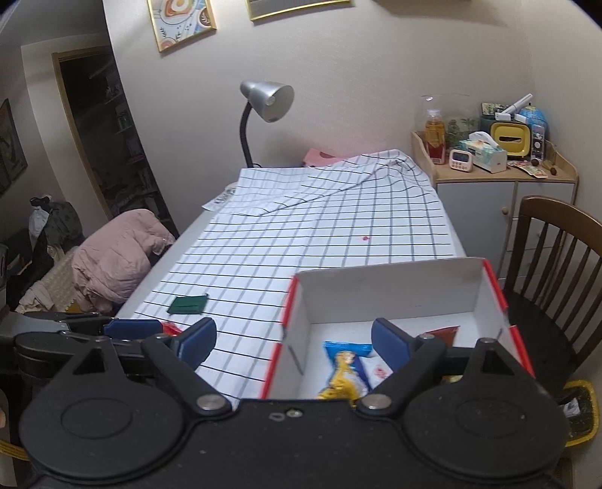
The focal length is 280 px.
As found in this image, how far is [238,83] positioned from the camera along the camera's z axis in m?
0.981

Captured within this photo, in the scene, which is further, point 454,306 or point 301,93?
point 301,93

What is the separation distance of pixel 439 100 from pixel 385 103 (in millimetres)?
215

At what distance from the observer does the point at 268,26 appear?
81.7 cm

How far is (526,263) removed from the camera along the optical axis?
2.386 ft

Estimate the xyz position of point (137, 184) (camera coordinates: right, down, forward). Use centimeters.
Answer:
(-212.4, -96.9, 324.7)

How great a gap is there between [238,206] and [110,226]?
0.707m

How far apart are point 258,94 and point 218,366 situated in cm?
76.2

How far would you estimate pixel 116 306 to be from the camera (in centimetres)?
109.0

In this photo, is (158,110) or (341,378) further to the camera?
(158,110)

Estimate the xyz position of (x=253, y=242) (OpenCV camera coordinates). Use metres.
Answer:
(-0.111, -0.037, 0.727)

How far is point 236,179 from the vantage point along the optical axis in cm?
125.4

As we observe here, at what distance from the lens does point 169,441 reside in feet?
0.134

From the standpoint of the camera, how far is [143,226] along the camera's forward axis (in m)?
1.188

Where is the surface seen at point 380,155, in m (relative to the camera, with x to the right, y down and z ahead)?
(0.297, -0.357, 0.915)

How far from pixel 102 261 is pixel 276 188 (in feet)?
2.742

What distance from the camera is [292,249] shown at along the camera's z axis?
0.656 m

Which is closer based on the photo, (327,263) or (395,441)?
(395,441)

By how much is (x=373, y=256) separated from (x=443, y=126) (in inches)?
22.36

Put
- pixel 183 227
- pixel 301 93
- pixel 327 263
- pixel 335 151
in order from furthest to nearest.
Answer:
pixel 183 227 → pixel 335 151 → pixel 301 93 → pixel 327 263

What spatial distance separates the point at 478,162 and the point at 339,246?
58.0 cm

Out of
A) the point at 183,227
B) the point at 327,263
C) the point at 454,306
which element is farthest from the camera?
the point at 183,227

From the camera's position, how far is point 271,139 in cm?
111.9
